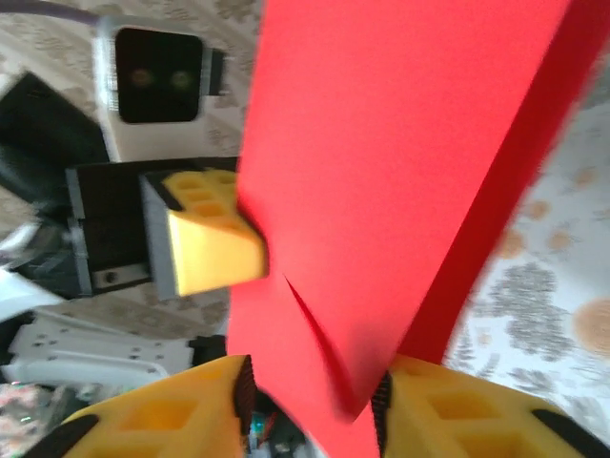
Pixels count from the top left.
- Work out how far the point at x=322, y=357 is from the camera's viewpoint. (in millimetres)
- 113 millimetres.
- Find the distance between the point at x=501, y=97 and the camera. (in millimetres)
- 61 millimetres.
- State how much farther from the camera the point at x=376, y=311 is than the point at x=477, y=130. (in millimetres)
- 25 millimetres.
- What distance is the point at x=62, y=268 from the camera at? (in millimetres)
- 266 millimetres.
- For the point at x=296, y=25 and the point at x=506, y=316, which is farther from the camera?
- The point at x=506, y=316.
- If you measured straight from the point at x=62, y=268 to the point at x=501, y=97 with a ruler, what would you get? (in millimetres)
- 298 millimetres.
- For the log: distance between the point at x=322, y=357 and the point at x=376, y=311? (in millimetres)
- 31 millimetres.
